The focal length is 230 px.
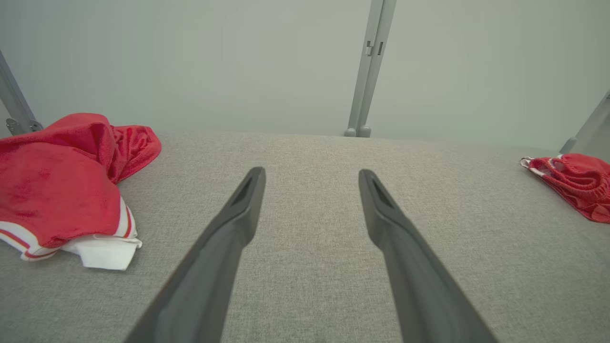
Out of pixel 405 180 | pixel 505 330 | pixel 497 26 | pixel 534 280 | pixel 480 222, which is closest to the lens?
pixel 505 330

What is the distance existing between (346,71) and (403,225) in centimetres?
65.2

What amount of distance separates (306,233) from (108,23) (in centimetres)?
69.1

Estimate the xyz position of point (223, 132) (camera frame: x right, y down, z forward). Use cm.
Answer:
(-14.7, -5.6, 42.2)

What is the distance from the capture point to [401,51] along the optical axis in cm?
65.1

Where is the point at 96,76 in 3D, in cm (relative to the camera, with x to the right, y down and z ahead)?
(-55.3, -23.0, 59.9)

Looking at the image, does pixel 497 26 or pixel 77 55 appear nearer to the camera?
pixel 77 55

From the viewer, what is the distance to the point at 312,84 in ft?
2.193

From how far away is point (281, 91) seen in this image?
0.671 m

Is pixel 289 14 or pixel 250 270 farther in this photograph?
pixel 289 14

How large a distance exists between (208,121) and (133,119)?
8.42 inches

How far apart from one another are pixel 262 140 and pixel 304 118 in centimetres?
34.5

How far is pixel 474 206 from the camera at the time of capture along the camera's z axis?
0.289 m

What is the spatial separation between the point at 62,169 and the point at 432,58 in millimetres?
816

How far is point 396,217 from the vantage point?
0.245ft

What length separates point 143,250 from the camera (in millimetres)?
207

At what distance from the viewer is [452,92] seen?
73.5cm

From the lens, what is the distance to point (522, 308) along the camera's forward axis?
0.191m

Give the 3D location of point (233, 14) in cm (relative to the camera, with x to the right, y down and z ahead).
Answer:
(-17.1, -35.9, 55.6)

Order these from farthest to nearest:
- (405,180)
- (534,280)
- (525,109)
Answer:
(525,109)
(405,180)
(534,280)

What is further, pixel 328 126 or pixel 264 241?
pixel 328 126

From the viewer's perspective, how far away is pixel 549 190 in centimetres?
33.8

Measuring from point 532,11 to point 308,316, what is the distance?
0.944 meters
